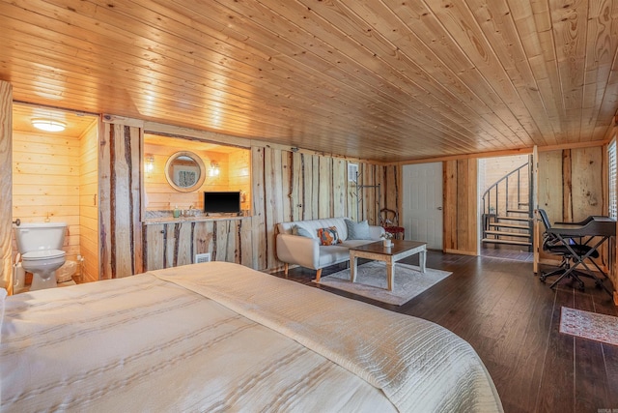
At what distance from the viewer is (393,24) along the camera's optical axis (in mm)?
1568

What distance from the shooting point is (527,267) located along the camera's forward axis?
4.88m

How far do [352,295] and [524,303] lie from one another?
1917mm

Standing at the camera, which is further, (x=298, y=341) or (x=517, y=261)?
(x=517, y=261)

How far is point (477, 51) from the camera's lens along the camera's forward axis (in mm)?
1854

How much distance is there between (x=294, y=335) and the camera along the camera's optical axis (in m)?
1.06

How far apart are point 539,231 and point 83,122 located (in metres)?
7.27

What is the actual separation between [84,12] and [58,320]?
58.3 inches

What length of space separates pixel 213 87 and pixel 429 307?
3.08 m

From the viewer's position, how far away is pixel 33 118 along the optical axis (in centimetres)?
324

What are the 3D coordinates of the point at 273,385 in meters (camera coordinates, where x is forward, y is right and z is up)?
(0.79, -0.10, -0.49)

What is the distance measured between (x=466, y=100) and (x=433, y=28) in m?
1.39

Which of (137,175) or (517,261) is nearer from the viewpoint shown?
(137,175)

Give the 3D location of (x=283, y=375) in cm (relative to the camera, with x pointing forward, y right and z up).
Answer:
(84, -7, -49)

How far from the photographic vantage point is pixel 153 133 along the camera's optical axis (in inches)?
139

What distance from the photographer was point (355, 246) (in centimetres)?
481

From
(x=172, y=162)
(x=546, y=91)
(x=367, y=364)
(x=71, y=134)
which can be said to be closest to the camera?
(x=367, y=364)

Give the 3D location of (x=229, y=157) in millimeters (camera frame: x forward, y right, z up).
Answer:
(5449, -1508, 932)

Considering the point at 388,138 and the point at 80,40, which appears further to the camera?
the point at 388,138

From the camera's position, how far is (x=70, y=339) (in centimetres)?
107

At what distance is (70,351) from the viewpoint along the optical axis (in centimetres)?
99

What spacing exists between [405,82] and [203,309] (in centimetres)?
219

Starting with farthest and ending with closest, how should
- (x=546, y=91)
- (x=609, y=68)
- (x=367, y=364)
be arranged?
(x=546, y=91) → (x=609, y=68) → (x=367, y=364)
